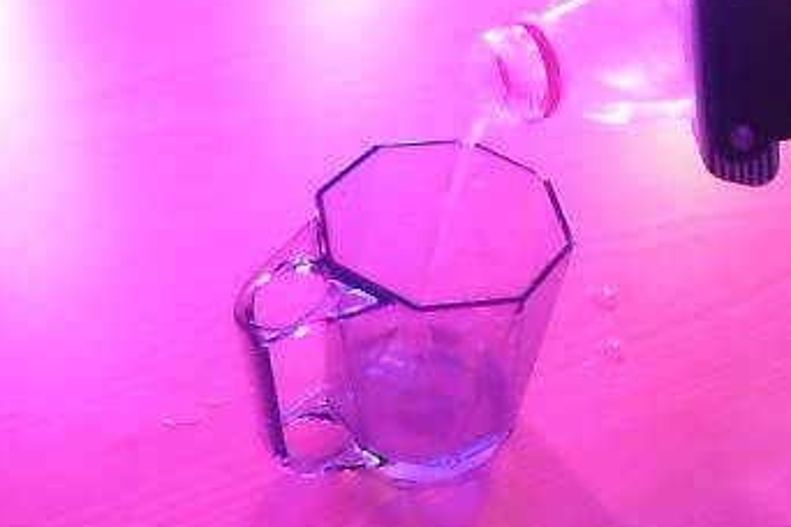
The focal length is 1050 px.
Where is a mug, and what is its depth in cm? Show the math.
Position in the image: (424, 271)
Endpoints: (340, 469), (449, 142)
Apparent size = √((449 - 340)² + (469 - 142)²) = 345 px
Real size ≈ 12.3 cm
Depth = focal length · real size / apparent size = 1050 · 12.3 / 345 = 37.4 cm
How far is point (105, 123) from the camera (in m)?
0.501
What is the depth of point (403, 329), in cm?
30.8
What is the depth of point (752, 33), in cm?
25.7
